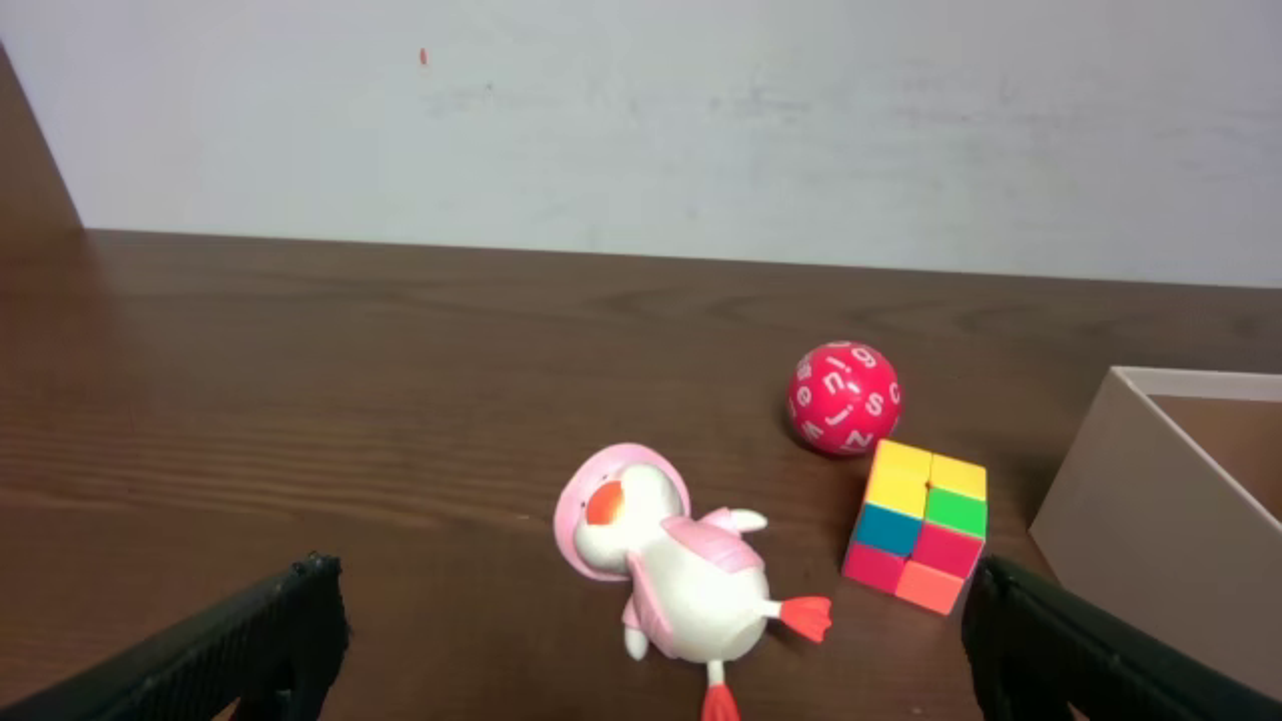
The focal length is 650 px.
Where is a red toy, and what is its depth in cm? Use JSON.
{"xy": [844, 393], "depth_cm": 34.5}
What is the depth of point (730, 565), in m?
0.248
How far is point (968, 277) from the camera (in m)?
0.604
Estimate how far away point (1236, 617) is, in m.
0.211
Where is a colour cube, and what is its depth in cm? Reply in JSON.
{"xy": [918, 533], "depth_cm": 27.3}
